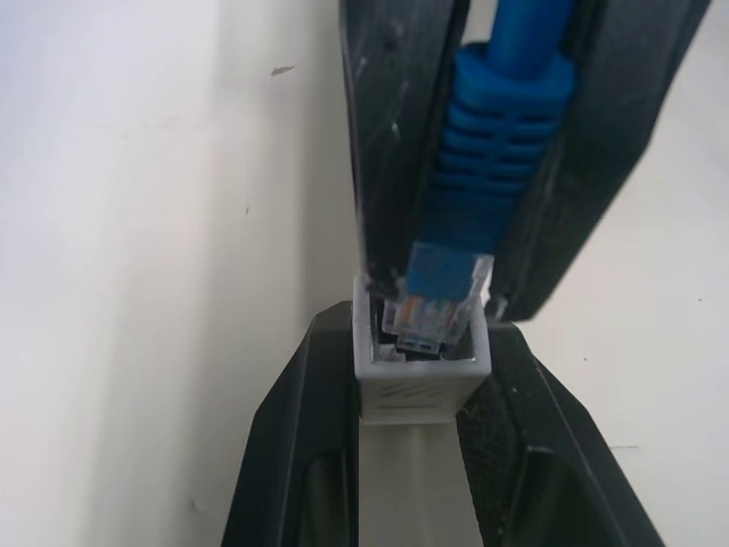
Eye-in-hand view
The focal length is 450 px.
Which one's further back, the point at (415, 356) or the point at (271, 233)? point at (271, 233)
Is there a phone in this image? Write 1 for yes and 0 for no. 0
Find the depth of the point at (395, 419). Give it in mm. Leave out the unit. 84
